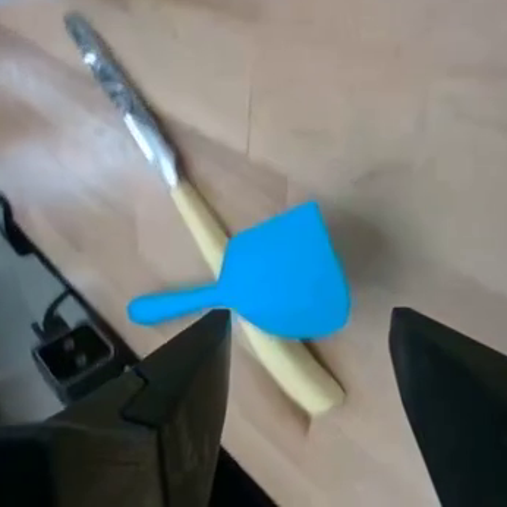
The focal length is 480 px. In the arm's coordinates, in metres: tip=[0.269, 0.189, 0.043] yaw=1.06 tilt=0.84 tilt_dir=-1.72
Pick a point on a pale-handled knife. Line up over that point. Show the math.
Pale-handled knife: at (210, 241)
Spot straight below the gripper: (413, 250)
Offset right in the picture: about -0.080 m
Offset up in the picture: about -0.032 m
Picture right, in the arm's axes = (cos(yaw), sin(yaw)) = (cos(1.06), sin(1.06)) = (0.489, 0.872)
Picture up, in the arm's axes = (-sin(yaw), cos(yaw)) = (-0.872, 0.489)
Move = offset right * picture right + offset up * picture up = -0.080 * (0.489, 0.872) + (-0.032) * (-0.872, 0.489) = (-0.011, -0.085) m
New position = tip + move = (0.269, 0.189) + (-0.011, -0.085) = (0.258, 0.104) m
Distance to move = sqrt((-0.011)^2 + (-0.085)^2) = 0.086 m
Lined up before the move (within 0.02 m)? 0.086 >= 0.02, so no
